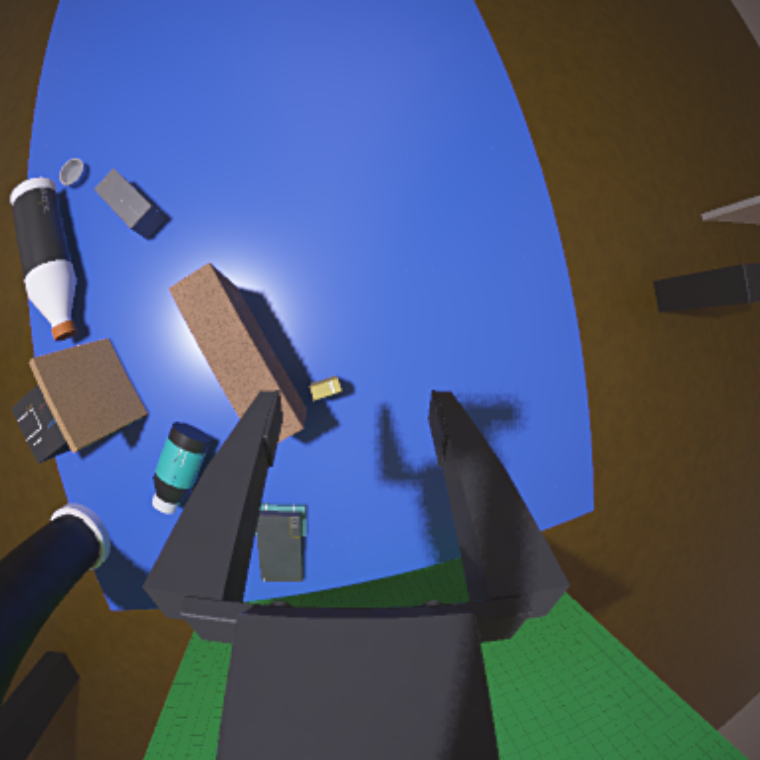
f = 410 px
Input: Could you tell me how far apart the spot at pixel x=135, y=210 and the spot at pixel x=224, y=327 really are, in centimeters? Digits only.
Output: 20.0
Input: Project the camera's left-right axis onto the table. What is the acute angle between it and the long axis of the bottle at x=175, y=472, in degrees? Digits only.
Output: 64
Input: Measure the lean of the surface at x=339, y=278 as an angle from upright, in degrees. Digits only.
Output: 90
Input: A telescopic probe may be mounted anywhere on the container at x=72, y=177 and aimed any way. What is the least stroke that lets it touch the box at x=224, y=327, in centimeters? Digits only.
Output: 25.2
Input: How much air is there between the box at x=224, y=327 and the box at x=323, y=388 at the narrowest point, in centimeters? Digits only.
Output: 1.5
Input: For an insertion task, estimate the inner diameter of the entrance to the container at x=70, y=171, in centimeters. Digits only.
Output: 3.3
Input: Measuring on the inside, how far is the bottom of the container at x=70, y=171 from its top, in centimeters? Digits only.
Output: 1.3
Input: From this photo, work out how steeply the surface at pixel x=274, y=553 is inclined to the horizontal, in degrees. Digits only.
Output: 8
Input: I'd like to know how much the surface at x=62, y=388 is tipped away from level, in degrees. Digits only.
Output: 67
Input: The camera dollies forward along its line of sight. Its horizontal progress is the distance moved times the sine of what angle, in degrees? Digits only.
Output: 9
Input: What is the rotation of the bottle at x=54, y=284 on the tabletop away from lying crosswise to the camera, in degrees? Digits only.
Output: 68
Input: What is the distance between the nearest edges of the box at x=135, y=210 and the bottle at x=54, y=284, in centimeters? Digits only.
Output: 6.3
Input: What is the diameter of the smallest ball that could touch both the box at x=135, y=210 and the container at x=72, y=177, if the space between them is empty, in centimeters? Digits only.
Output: 5.9
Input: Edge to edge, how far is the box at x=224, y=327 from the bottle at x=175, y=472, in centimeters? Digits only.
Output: 6.6
